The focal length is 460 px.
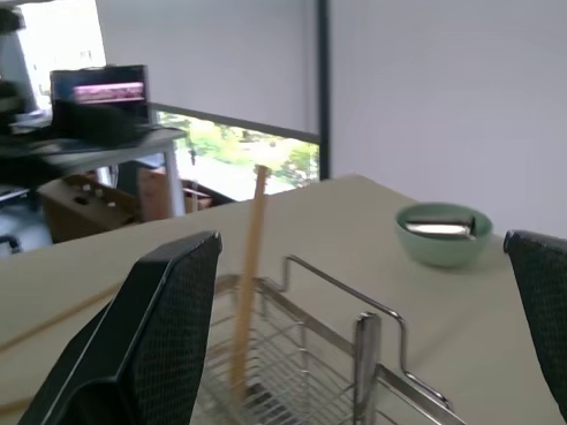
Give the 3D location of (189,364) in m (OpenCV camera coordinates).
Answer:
(-0.016, 0.026, 0.078)

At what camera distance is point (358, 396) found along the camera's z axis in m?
0.24

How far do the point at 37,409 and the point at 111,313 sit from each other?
1.5cm

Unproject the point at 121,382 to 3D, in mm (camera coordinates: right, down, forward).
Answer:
(-21, 22, 58)

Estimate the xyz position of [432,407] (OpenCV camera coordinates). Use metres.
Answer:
(0.075, 0.098, 0.224)

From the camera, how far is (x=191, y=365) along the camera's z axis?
7.9cm

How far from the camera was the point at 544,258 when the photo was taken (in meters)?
0.08

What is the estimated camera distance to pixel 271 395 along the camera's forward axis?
388mm

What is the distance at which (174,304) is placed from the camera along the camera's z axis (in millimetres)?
73

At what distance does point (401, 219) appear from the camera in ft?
2.23

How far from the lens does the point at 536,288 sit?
0.285 feet

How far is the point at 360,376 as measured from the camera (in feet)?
0.80

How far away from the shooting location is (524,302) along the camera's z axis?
3.60 inches
